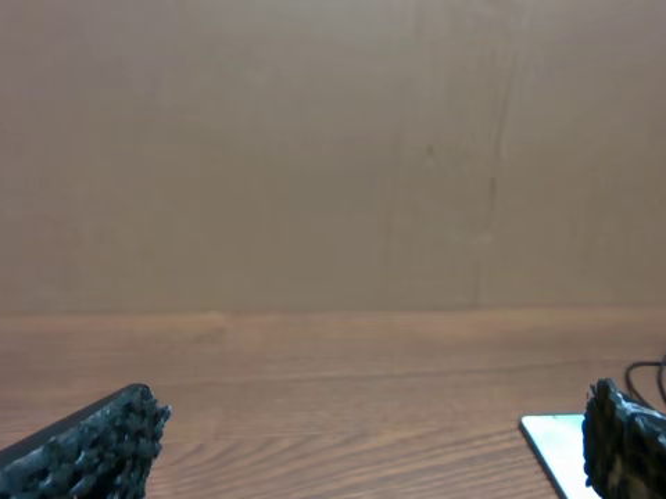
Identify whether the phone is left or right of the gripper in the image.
right
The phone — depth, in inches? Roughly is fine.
17 inches
